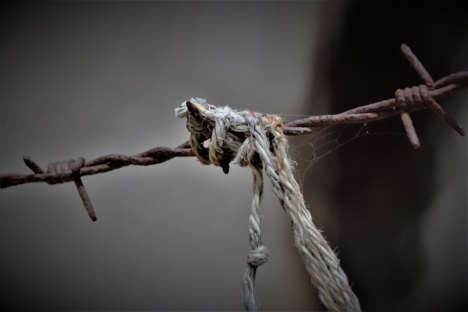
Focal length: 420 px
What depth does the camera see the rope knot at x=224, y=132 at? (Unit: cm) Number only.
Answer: 13.6
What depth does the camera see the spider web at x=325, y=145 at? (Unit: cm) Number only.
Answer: 16.5
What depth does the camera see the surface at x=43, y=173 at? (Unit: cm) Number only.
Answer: 17.3
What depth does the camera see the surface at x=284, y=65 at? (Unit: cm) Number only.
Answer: 18.4
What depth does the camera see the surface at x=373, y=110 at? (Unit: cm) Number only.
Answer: 13.5
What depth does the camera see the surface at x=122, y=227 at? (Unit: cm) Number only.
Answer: 21.0
